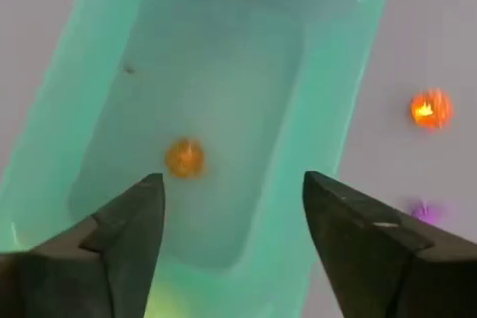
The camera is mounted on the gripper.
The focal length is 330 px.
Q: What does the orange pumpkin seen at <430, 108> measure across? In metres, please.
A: 0.025 m
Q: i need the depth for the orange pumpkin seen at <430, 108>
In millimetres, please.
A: 207 mm
